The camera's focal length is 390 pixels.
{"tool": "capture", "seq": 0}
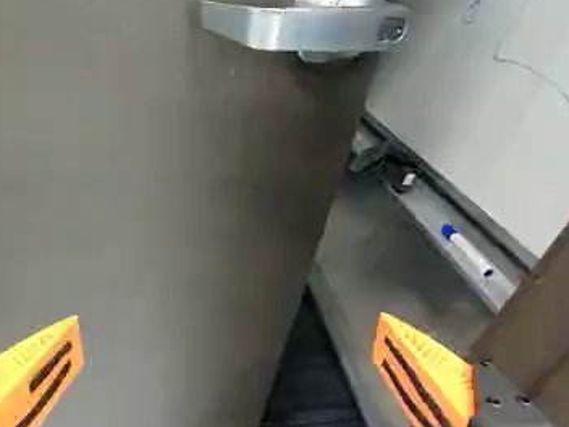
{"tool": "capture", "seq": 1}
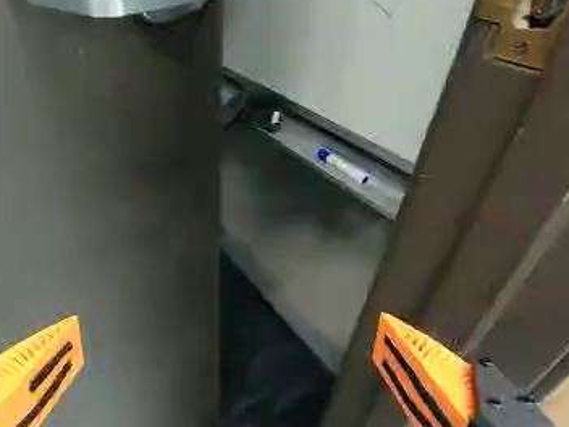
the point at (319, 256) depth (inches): 40.4
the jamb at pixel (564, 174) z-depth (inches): 8.4
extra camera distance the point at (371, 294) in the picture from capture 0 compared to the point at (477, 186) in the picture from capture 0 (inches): 14.7
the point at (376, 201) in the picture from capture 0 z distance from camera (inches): 42.9
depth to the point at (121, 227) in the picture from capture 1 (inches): 14.3
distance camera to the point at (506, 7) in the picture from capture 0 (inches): 27.2
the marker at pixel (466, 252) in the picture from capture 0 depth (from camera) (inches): 27.9
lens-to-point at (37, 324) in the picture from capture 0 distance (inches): 13.1
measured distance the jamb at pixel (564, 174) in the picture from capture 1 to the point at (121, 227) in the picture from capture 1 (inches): 13.1
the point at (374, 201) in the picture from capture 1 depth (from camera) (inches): 28.4
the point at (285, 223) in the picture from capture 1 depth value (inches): 43.0
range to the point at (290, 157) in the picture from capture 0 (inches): 15.9
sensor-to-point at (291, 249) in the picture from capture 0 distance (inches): 19.3
